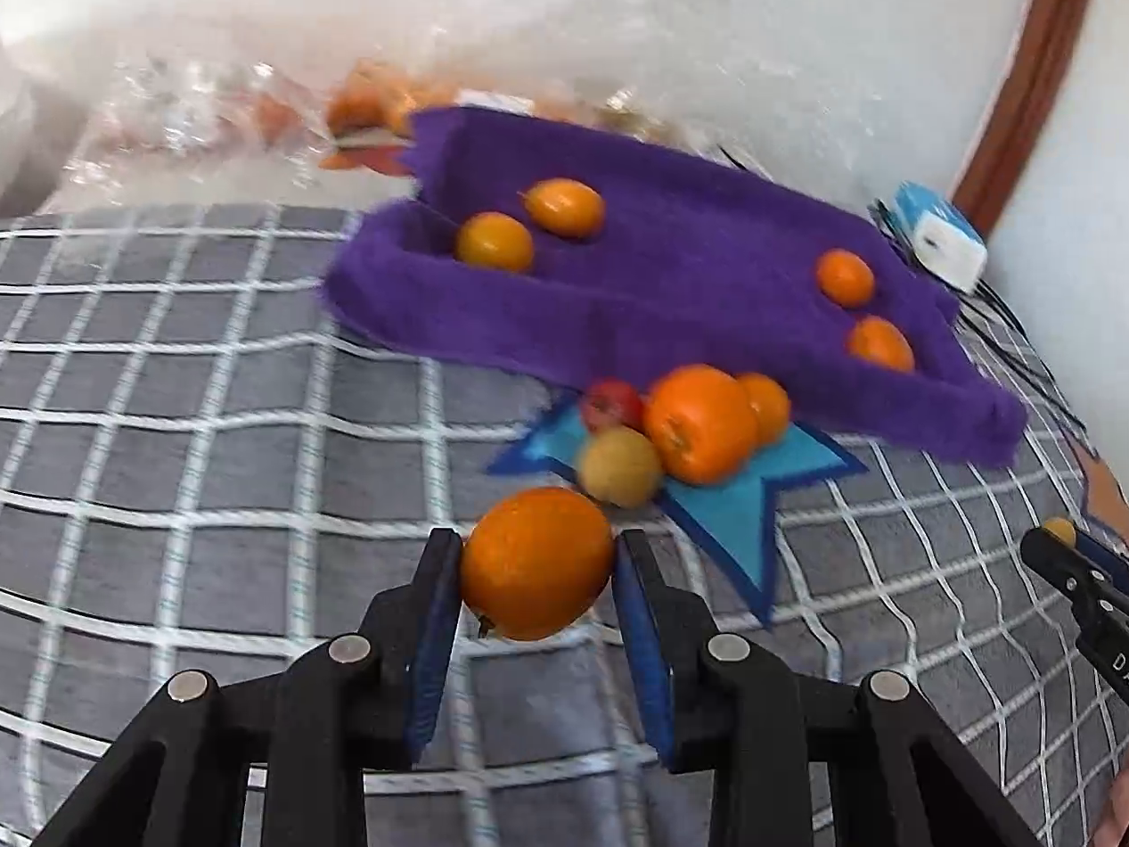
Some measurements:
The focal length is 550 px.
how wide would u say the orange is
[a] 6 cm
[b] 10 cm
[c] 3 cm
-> [c]
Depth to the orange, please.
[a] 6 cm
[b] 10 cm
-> [b]
